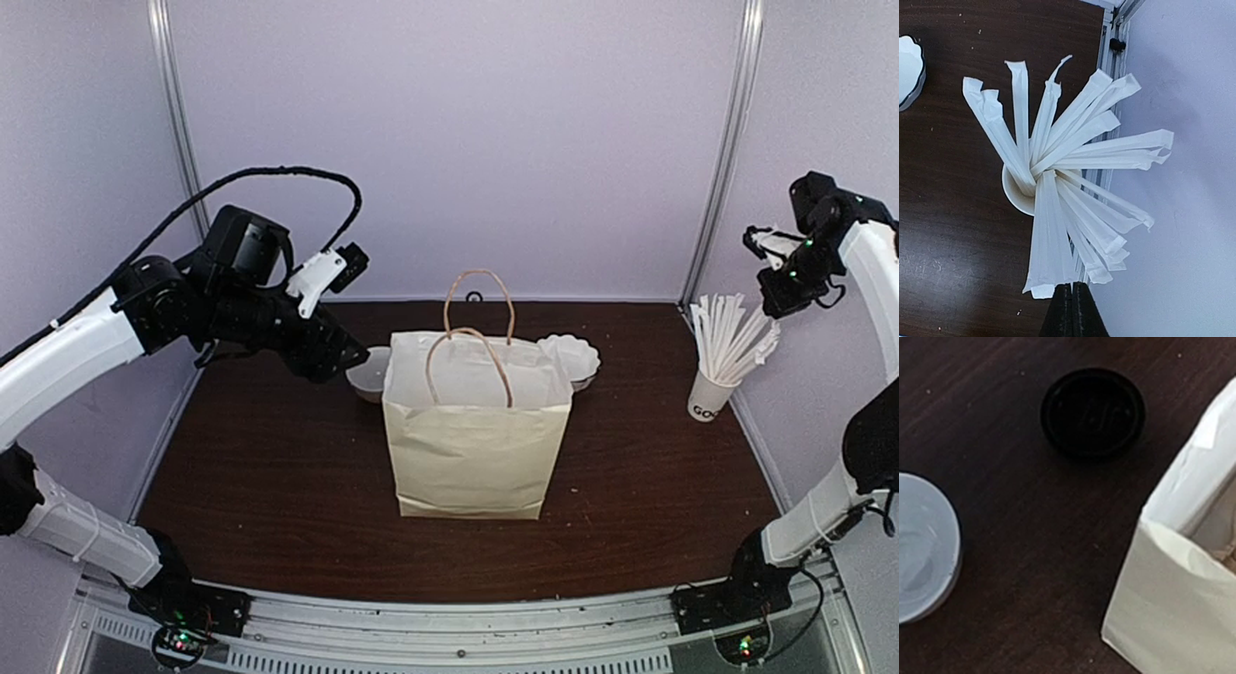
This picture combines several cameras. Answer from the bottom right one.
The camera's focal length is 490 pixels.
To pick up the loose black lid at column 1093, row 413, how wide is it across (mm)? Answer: Approx. 91 mm.
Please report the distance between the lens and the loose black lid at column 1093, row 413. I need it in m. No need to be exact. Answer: Approx. 0.43 m.
